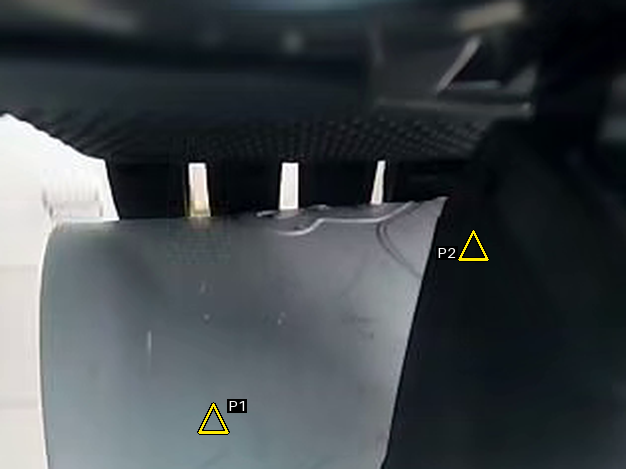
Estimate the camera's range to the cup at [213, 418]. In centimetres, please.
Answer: 7.6
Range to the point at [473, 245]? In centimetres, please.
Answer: 5.5
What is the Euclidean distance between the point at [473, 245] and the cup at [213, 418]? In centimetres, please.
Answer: 4.1
